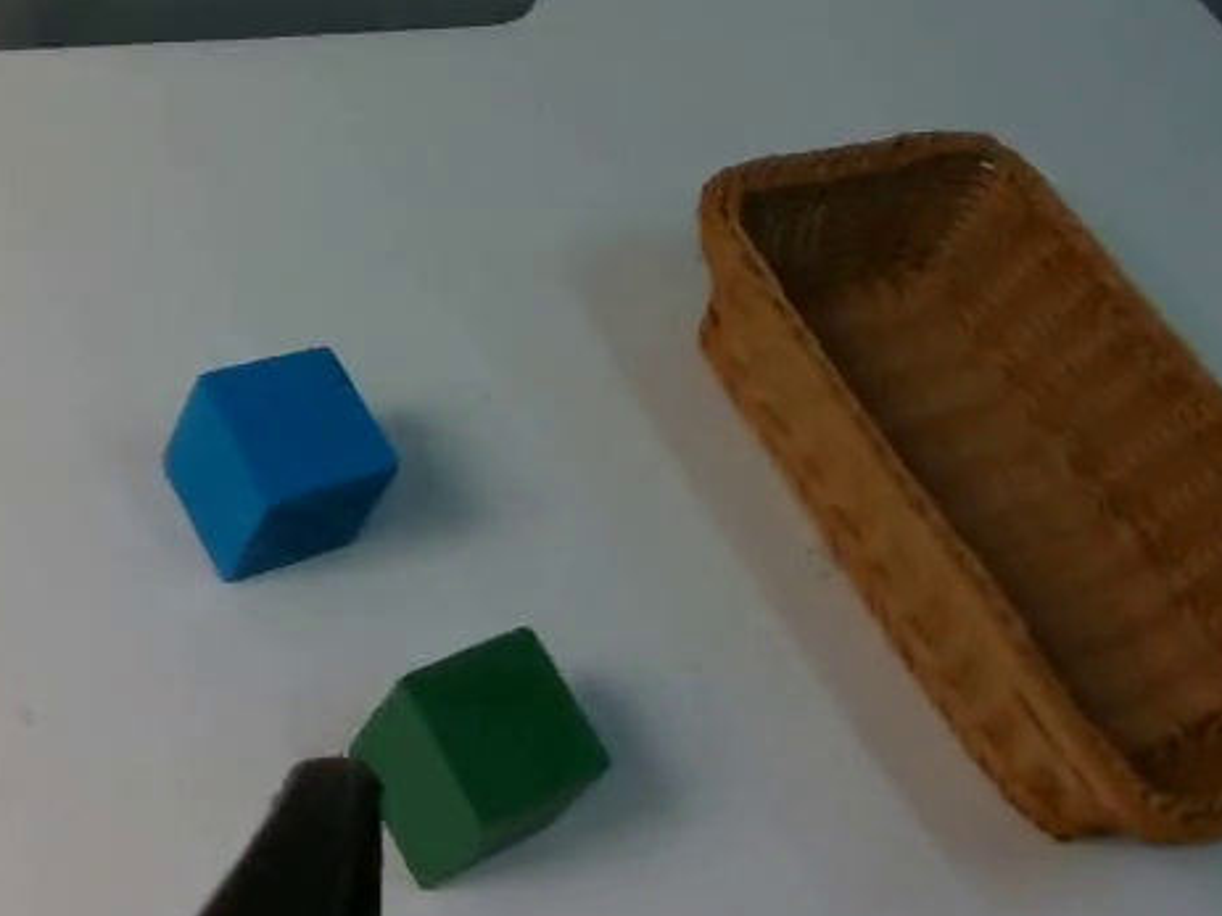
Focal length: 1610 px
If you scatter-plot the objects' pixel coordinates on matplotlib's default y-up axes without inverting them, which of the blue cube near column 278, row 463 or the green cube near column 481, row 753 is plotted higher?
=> The green cube
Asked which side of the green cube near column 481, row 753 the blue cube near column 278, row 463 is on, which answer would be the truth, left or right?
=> Left
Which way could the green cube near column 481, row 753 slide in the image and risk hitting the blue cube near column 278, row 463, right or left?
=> Left
